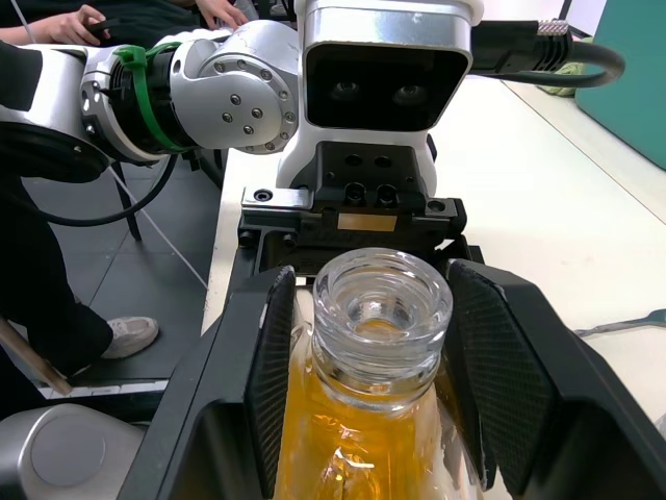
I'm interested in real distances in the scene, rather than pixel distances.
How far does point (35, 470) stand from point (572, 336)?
14.43 inches

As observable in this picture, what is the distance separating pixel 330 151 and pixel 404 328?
2.73 inches

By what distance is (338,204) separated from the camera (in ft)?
0.42

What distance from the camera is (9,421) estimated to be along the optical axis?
32.1 cm

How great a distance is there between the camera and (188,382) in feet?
0.20

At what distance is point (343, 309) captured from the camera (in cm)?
9.0

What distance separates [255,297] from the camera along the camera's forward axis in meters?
0.07

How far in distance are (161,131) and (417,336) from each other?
207 millimetres

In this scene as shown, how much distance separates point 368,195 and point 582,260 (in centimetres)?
26.6

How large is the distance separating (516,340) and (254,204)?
0.09 metres

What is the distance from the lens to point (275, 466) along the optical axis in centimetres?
7.0

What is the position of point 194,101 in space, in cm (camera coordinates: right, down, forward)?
(-7.2, -7.5, 20.9)

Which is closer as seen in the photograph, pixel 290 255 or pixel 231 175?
pixel 290 255

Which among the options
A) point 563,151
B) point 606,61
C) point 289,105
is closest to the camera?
point 606,61

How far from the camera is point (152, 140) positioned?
23.9cm

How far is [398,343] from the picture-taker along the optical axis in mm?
83

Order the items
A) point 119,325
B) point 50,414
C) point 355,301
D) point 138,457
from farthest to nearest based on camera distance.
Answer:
point 119,325
point 50,414
point 355,301
point 138,457

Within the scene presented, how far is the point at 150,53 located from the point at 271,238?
0.512ft

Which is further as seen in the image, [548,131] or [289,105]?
[548,131]

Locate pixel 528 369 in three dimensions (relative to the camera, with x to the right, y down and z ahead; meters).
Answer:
(0.030, 0.019, 0.062)

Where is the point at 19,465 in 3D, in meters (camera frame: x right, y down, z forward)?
(-0.221, 0.153, 0.283)

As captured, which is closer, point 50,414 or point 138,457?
point 138,457

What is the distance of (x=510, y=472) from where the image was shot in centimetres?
6.8
